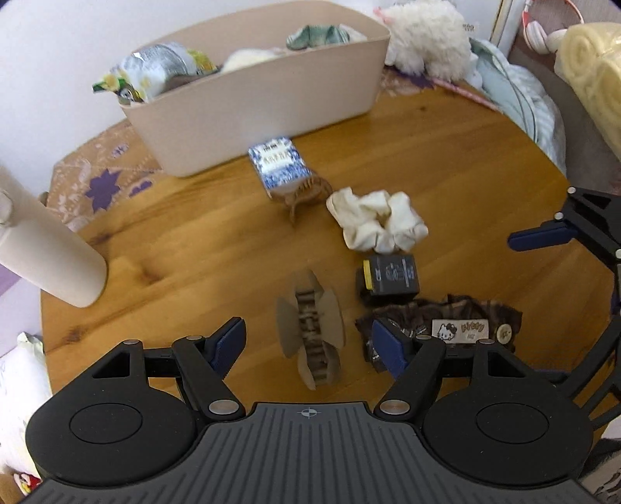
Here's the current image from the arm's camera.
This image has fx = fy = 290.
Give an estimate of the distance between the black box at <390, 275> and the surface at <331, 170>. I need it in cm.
14.3 cm
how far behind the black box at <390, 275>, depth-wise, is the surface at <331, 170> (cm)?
8.4 cm
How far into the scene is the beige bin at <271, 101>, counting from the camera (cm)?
24.5 cm
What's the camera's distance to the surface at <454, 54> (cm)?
34.2 cm
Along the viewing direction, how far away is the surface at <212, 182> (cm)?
29.2 cm
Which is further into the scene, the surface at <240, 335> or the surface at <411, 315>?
the surface at <411, 315>
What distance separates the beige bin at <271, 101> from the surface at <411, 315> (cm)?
22.8 cm
